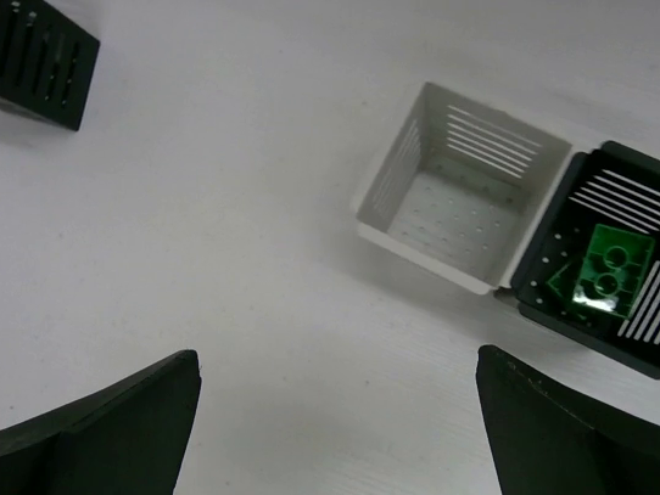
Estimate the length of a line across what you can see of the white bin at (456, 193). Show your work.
Physical size ≈ 8.1 cm
Edge pixels: (420, 264), (495, 110)
Size in pixels = √((495 - 420)² + (264 - 110)²) = 171 px
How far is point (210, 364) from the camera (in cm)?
35.8
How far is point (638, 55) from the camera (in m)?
0.305
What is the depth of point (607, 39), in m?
0.309
